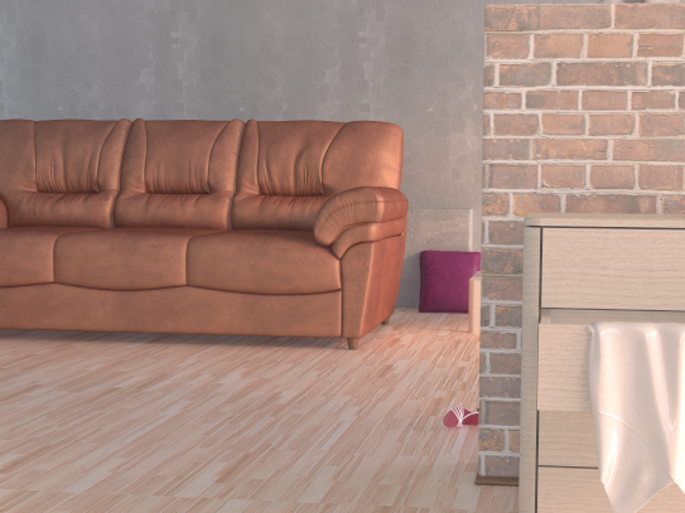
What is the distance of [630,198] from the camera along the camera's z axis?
2.37 meters

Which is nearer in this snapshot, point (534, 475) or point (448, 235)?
point (534, 475)

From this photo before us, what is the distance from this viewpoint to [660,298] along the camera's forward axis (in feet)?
6.34

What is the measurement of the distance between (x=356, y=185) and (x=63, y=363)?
1608mm

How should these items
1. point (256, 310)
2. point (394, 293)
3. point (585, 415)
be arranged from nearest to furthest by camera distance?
1. point (585, 415)
2. point (256, 310)
3. point (394, 293)

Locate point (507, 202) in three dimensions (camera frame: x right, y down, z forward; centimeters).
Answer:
(36, -12, 243)

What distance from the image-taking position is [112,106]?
6.44m

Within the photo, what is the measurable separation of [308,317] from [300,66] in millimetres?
2149

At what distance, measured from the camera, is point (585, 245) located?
1.95 meters

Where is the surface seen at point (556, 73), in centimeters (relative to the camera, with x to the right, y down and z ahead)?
(46, -39, 239)

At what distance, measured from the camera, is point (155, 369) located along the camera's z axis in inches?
159

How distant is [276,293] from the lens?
451cm

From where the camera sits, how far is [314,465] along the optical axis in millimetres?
2656

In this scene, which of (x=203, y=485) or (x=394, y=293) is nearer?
(x=203, y=485)

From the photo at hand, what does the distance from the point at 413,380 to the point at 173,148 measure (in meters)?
2.05

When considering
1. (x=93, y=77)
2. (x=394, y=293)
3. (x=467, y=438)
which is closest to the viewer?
(x=467, y=438)

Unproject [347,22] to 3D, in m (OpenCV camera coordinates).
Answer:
(0.03, -1.28, 6.15)

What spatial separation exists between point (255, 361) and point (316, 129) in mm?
1456

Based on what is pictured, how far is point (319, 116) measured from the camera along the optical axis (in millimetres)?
6209

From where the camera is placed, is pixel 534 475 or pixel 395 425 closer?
pixel 534 475

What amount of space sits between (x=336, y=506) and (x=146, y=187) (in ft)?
10.7

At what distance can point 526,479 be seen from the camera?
2004mm

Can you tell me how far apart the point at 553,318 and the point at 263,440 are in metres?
1.08
